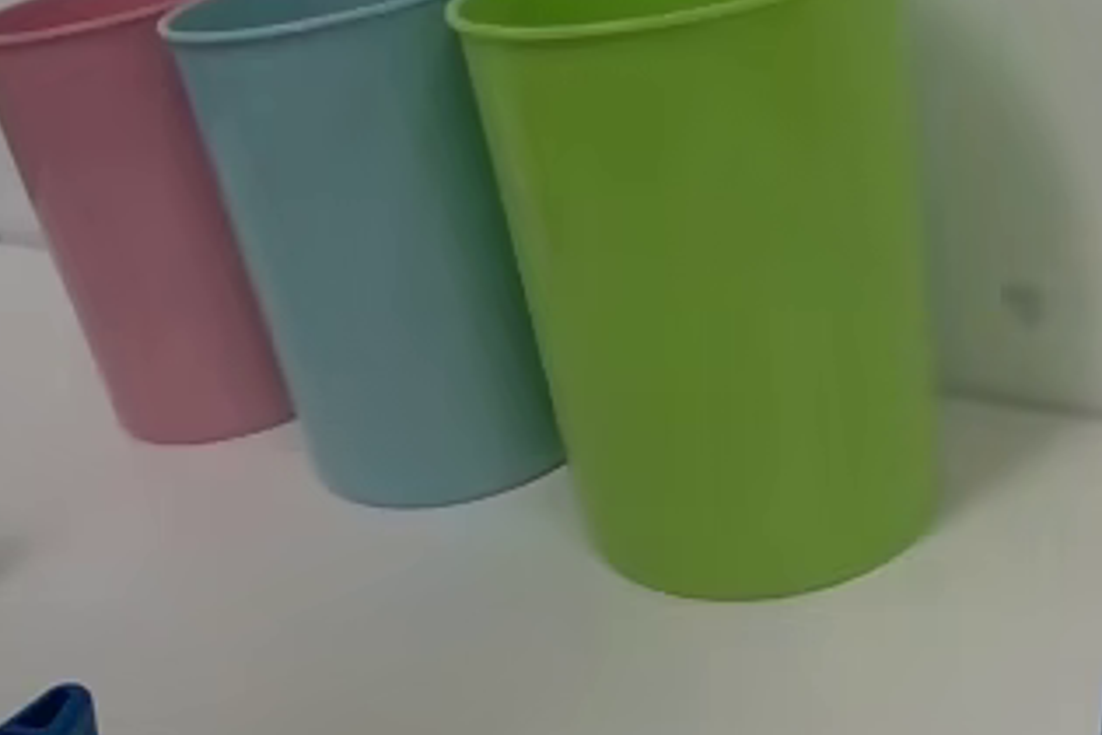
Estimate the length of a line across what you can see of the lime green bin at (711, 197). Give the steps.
True size ≈ 14.2 cm
Edges: (527, 287), (919, 236)
Size in pixels = √((919 − 527)² + (287 − 236)²) = 395 px
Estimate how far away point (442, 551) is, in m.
0.59
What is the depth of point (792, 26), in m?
0.42
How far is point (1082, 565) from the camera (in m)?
0.50
